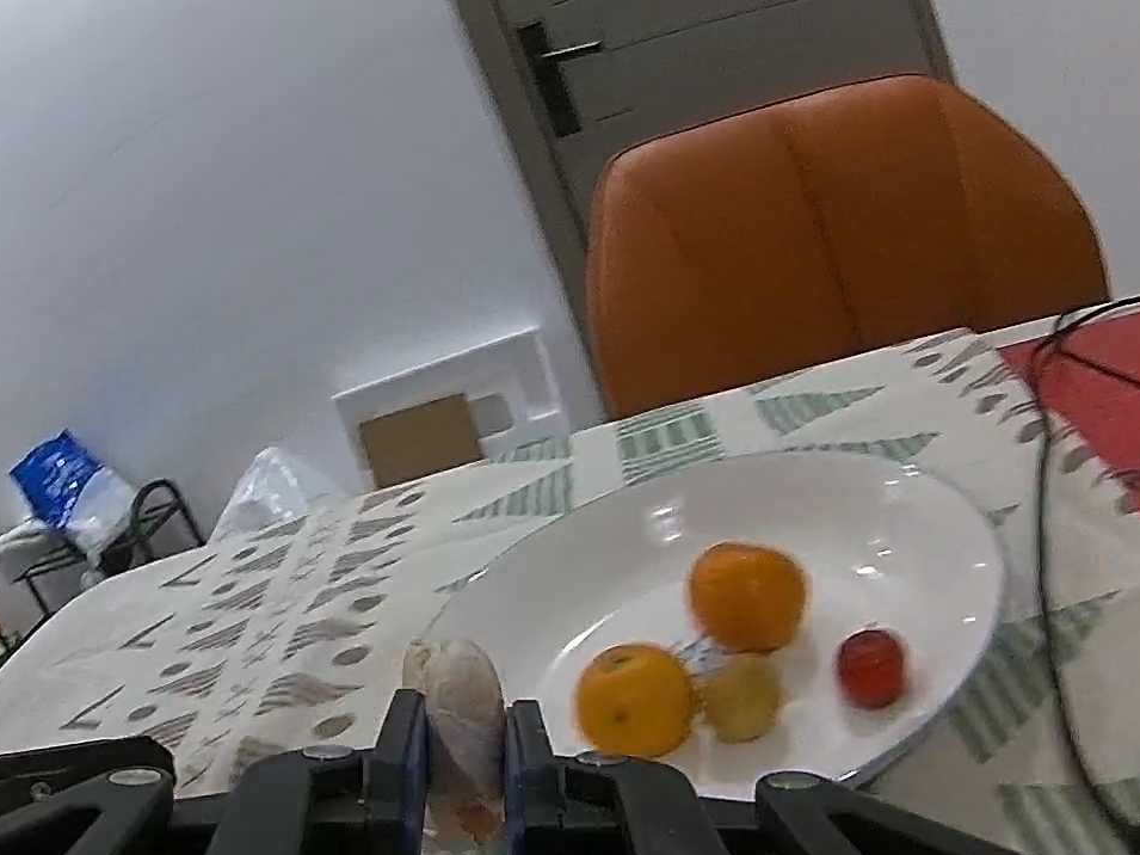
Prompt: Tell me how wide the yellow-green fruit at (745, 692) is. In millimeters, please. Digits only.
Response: 25

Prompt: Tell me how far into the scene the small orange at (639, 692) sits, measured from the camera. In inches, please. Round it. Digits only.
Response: 11

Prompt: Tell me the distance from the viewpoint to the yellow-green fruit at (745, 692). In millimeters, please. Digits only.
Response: 260

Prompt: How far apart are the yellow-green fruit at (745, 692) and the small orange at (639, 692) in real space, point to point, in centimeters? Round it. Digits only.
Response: 3

